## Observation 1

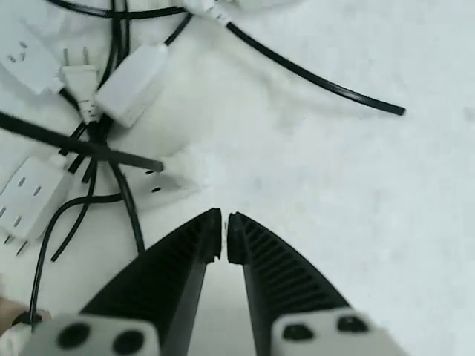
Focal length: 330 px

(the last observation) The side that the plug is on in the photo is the left.
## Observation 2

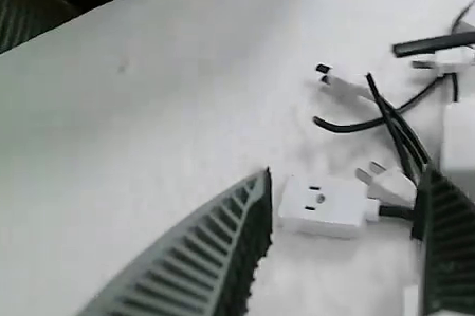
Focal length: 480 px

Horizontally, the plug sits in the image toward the right.
